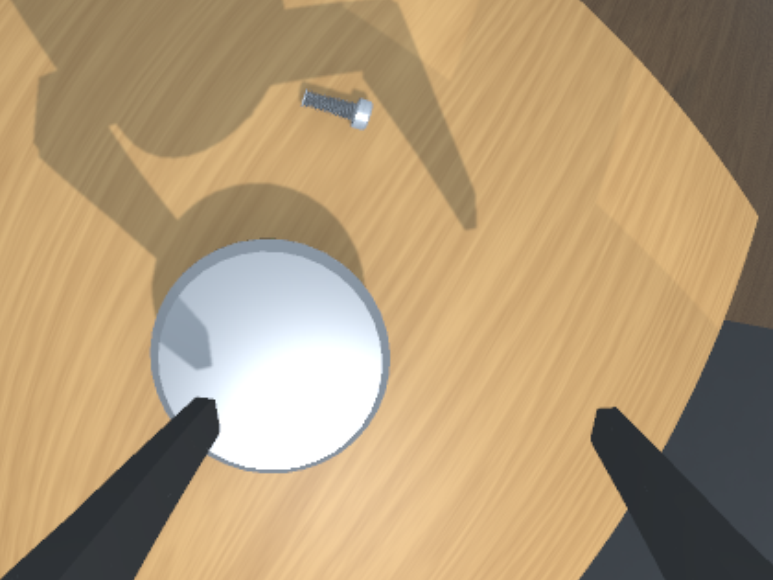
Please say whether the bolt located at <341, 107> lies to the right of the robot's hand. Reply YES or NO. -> NO
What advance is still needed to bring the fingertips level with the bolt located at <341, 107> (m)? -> Looks like 0.073 m.
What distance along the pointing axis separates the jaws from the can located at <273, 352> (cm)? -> 2.7 cm ahead.
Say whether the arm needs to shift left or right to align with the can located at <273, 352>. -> Left, judging by the image.
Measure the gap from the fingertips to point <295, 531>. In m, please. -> 0.117 m in a straight line.
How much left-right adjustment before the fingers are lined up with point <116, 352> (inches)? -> It's 4.7 in to the left.
